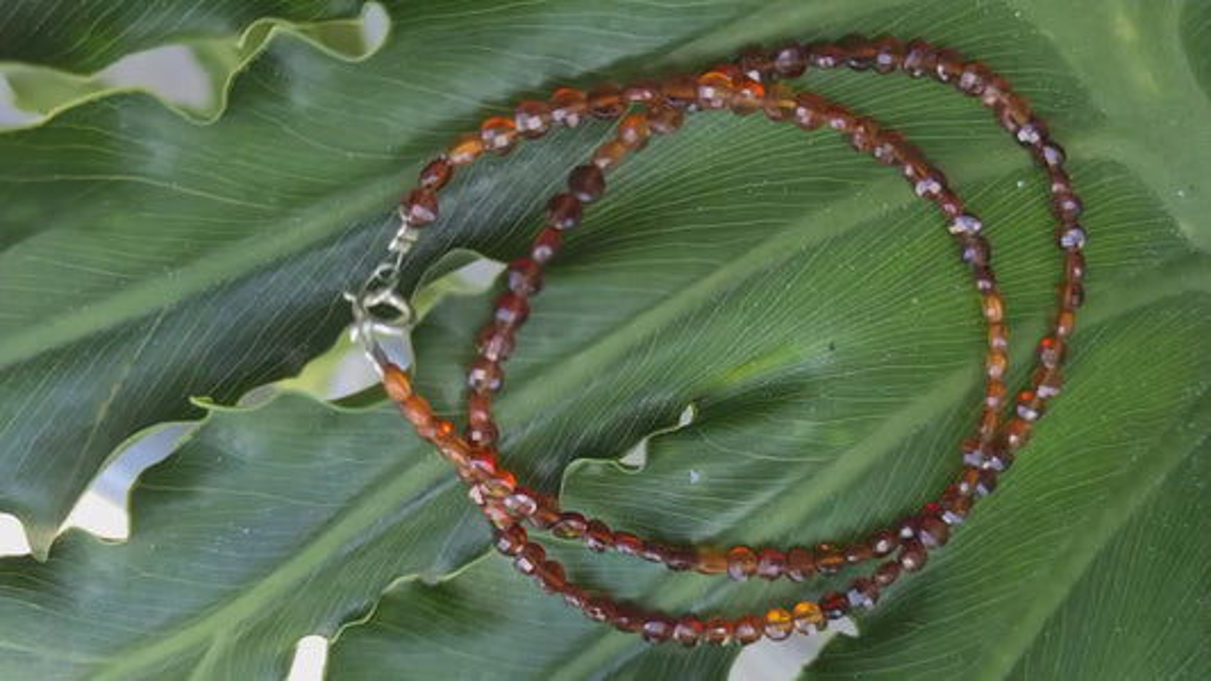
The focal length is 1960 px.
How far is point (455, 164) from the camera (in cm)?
24.7
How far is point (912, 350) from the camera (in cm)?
27.8
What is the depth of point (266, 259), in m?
0.253
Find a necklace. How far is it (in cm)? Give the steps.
Location: (589, 187)
Endpoints: (426, 439), (1073, 194)
Apparent span = sqrt((1073 - 426)^2 + (439 - 194)^2) = 692 px
Actual span: about 9.2 cm
Distance = focal length * actual span / apparent span = 1960 * 9.2 / 692 = 26.1 cm
